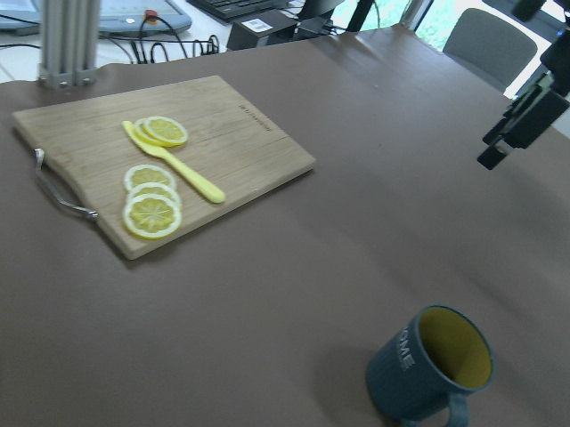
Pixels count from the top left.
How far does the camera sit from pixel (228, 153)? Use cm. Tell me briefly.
About 57.2cm from the camera.
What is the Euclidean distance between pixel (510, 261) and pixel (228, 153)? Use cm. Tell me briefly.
roughly 48.5cm
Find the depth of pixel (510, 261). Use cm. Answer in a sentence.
The depth is 67.4cm.
